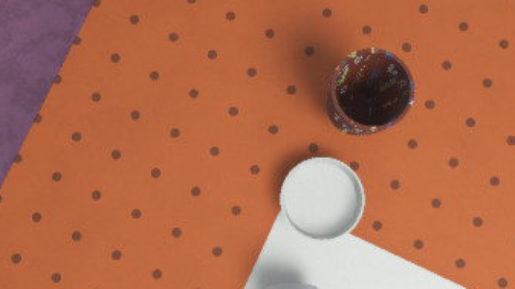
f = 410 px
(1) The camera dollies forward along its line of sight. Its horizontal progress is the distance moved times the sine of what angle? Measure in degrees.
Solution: 7°
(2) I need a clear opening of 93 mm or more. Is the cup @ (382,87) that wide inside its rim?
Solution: no
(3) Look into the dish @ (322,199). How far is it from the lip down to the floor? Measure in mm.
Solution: 14 mm
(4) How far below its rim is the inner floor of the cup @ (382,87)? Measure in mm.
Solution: 82 mm
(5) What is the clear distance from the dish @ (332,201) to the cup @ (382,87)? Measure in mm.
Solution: 25 mm
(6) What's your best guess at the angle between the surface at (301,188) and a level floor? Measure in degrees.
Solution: 0°
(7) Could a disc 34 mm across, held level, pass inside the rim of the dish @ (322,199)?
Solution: yes
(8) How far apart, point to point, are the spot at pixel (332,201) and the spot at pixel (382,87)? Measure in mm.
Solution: 110 mm
